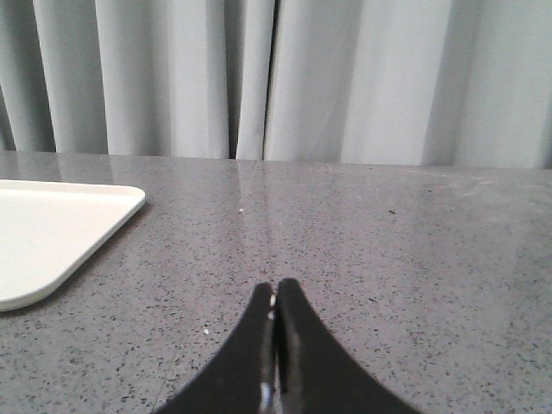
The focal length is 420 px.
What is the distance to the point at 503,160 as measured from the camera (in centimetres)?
65.3

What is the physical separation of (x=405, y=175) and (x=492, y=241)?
20.5 centimetres

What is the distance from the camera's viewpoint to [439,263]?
1.173 ft

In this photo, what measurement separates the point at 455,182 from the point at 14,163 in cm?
60.4

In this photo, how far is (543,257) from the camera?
0.372m

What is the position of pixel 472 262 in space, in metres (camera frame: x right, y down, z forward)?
(0.167, 0.055, 0.361)

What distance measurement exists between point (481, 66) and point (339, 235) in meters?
0.400

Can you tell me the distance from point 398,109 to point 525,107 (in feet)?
0.587

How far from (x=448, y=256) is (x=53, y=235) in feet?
1.145

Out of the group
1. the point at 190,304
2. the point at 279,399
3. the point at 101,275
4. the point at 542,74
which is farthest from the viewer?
the point at 542,74

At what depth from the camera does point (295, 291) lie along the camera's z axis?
0.345ft

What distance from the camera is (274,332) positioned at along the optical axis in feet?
0.291

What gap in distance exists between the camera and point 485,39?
2.020ft

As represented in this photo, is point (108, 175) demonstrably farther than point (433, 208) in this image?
Yes

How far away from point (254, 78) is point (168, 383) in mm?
466

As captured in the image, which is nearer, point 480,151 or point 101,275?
point 101,275

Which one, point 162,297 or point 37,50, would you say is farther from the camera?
point 37,50

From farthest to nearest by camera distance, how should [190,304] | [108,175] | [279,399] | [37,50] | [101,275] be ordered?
[37,50] > [108,175] > [101,275] > [190,304] > [279,399]

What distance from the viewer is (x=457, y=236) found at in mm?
408

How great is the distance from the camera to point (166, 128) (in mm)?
678

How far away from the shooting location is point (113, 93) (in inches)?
24.88

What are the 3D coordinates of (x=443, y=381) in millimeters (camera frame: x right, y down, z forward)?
(92, 100, 232)

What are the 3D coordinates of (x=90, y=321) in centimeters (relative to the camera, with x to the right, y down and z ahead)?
(-11.7, 8.0, 27.4)
